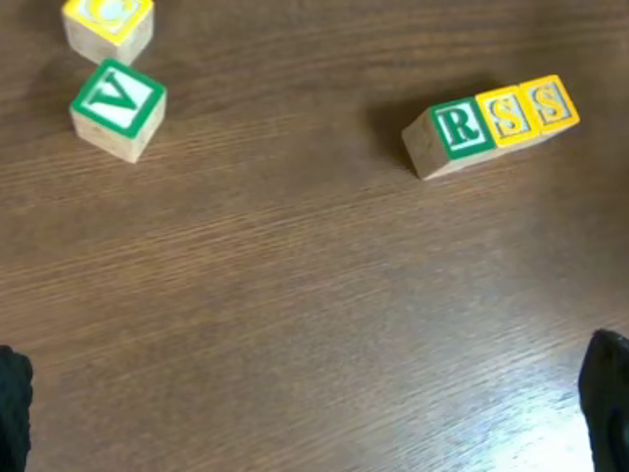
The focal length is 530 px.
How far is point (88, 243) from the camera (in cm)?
23.7
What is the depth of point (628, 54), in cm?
36.6
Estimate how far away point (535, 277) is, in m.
0.292
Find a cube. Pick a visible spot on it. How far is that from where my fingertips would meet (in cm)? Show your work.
Where the fingertips would meet: at (282, 373), depth: about 9.5 cm
Cube: at (119, 103), depth: about 22.8 cm
Forward = object depth - fingertip depth = 22.8 - 9.5 = 13.3 cm
Right of the fingertips: about -7.2 cm
Down from the fingertips: about -7.0 cm
Distance = sqrt(forward^2 + right^2 + down^2) = sqrt(13.3^2 + (-7.2)^2 + (-7.0)^2) = 16.7 cm
